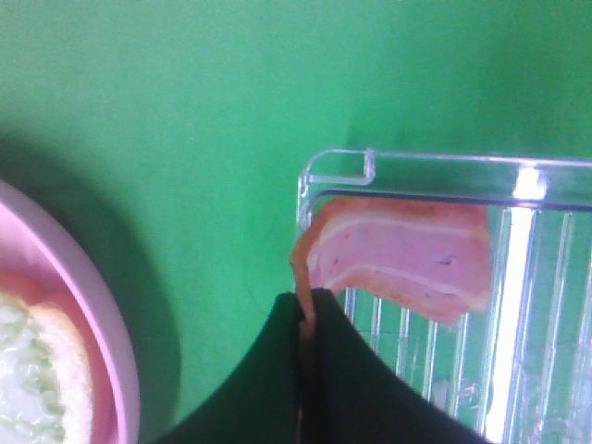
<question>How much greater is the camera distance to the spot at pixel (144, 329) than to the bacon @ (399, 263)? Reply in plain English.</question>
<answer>Something like 1.2 inches.</answer>
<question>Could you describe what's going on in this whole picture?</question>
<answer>A dark gripper reaches in from the bottom edge over a green surface, where a clear ridged tray holds a pink and white slice that looks like bacon. On the left is part of a pink bowl or plate with what looks like bread and a pale, whitish-green topping.</answer>
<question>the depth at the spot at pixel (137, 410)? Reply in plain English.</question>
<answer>The depth is 7.3 inches.</answer>
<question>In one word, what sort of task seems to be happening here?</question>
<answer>Cooking</answer>
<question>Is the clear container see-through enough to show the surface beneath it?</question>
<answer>Yes, green shows through it.</answer>
